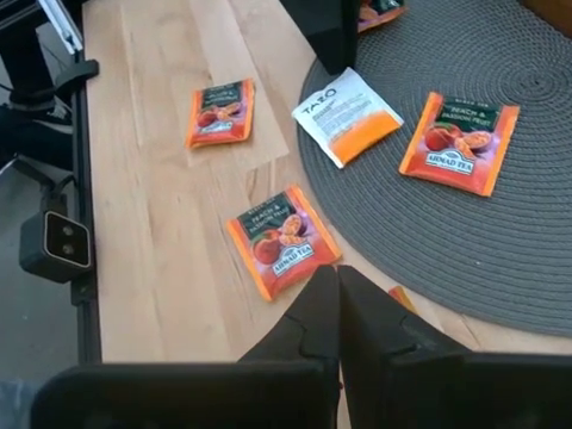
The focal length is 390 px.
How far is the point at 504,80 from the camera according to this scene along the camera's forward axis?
0.30 m

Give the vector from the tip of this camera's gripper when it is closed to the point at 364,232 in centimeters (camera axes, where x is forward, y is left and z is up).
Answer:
(16.8, -4.2, 0.6)

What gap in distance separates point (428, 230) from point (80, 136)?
1.241 feet

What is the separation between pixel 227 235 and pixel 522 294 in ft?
0.69

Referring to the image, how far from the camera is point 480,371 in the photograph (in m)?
0.04

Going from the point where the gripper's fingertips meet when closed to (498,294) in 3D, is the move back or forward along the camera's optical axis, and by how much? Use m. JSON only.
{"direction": "forward", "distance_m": 0.121}

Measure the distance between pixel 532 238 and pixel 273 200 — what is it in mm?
184

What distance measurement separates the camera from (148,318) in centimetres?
30.2

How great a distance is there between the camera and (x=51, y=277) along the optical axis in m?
0.32

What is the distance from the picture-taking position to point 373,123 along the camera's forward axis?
308 mm

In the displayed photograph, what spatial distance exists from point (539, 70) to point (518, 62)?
17 mm

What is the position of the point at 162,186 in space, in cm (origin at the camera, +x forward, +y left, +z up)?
(36.0, 11.3, 2.6)

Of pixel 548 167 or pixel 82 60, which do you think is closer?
pixel 548 167

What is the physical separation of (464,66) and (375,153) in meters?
0.11

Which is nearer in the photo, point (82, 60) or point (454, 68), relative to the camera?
point (454, 68)

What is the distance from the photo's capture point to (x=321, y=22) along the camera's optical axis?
29.6cm

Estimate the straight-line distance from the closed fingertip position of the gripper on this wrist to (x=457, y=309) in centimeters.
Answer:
16.0

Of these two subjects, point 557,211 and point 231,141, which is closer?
point 557,211

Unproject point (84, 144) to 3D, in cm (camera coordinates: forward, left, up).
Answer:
(42.3, 21.7, 7.5)

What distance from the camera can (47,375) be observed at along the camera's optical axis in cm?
128.9

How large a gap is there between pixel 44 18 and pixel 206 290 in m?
0.52

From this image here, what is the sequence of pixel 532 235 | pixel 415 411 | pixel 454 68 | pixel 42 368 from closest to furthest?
pixel 415 411 < pixel 532 235 < pixel 454 68 < pixel 42 368

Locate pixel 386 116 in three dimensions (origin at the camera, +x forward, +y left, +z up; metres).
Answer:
(0.308, -0.081, 0.079)

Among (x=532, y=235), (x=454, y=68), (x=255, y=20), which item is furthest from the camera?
(x=255, y=20)

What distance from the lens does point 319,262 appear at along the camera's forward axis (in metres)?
0.27

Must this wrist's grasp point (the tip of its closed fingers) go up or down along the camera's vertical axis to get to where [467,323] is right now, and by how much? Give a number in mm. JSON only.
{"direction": "down", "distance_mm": 47}

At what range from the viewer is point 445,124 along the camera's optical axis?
0.947ft
